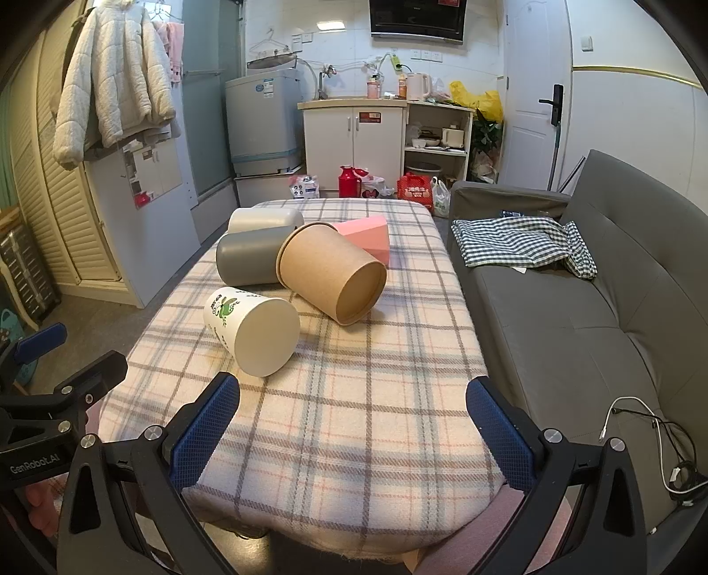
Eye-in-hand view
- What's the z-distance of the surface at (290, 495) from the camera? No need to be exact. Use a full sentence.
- Looking through the camera, the surface at (290, 495) is about 0.15 m away.
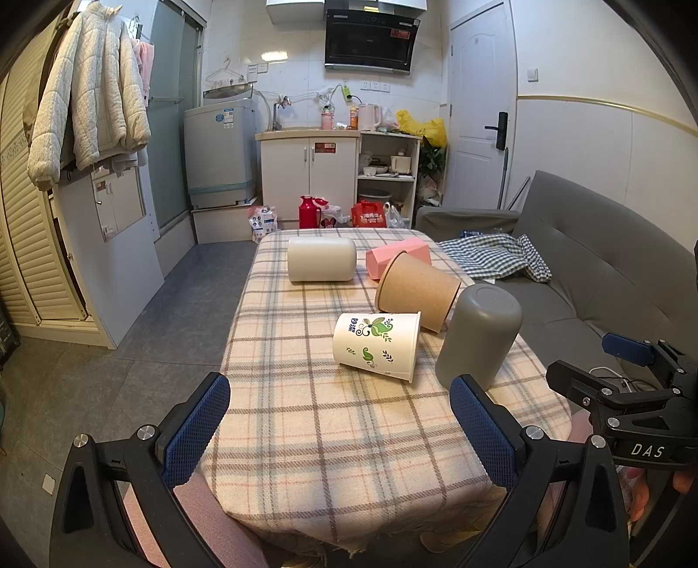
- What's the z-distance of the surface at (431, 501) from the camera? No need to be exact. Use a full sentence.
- Looking through the camera, the surface at (431, 501) is about 0.16 m away.
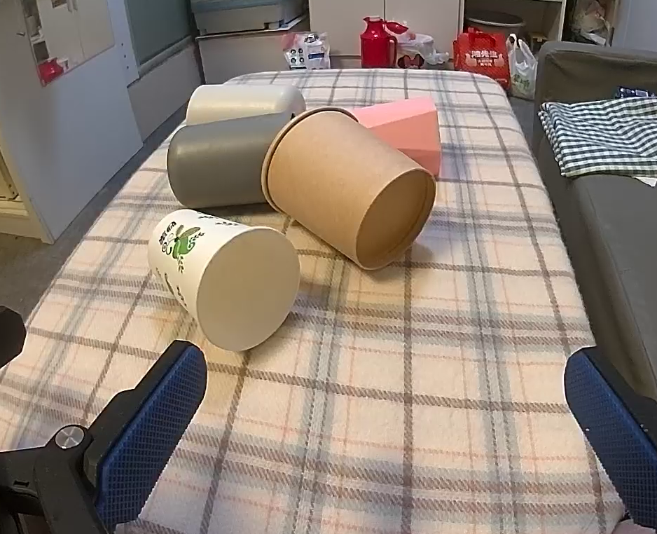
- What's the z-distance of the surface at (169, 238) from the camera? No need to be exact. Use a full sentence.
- Looking through the camera, the surface at (169, 238) is about 0.25 m away.
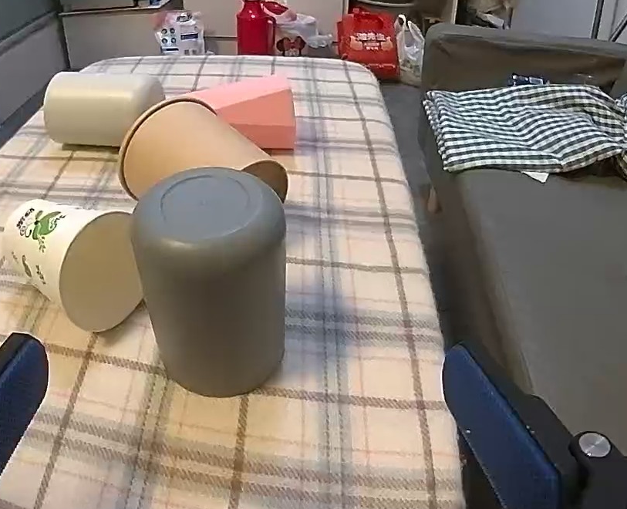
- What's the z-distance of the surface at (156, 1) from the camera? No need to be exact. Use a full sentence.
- Looking through the camera, the surface at (156, 1) is about 1.73 m away.
